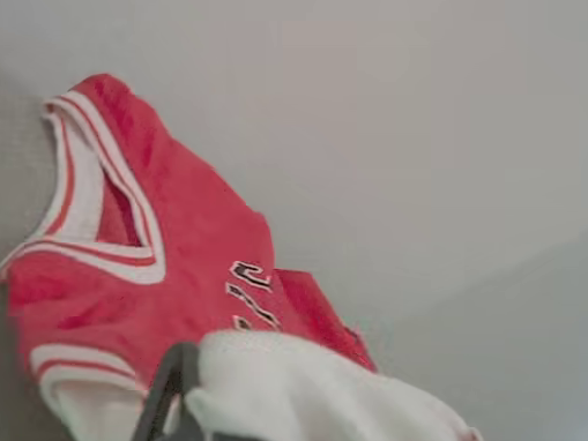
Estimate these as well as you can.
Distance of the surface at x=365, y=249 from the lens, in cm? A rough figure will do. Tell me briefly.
Close to 64cm.

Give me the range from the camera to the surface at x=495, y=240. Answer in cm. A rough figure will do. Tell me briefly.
66cm from the camera.

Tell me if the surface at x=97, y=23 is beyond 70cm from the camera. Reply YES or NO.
NO

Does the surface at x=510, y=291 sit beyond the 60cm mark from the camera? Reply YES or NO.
YES

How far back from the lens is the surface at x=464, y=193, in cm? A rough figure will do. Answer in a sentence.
Its depth is about 61cm.

